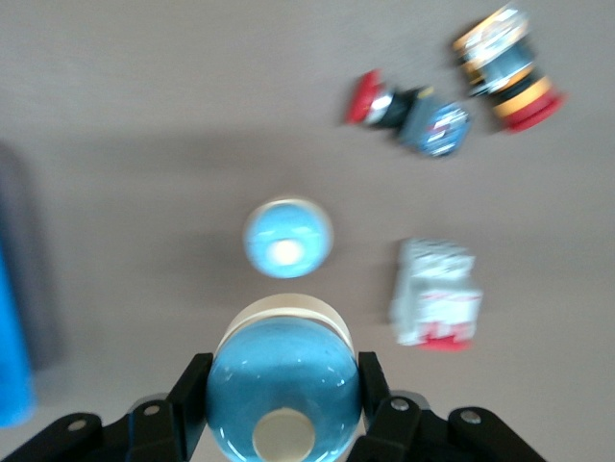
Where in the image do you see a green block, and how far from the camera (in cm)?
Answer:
There isn't a green block in this view.
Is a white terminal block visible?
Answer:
yes
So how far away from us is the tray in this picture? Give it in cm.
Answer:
I can't find the tray in this picture.
